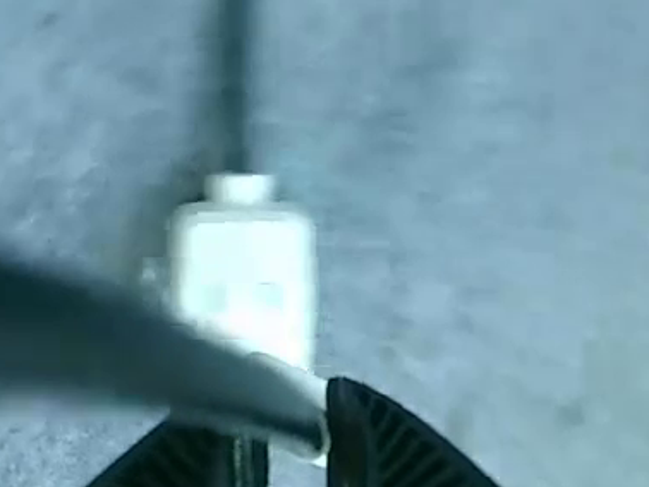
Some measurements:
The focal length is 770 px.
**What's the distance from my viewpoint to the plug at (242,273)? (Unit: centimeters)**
About 17 cm.

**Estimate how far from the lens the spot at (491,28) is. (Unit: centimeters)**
Around 18 cm.

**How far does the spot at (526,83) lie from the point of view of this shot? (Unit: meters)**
0.18 m or so.

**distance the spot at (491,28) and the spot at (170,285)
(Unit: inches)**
Close to 4 in.

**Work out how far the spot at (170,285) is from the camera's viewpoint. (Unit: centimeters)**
Estimated at 17 cm.

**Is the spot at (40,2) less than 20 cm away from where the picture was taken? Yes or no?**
yes

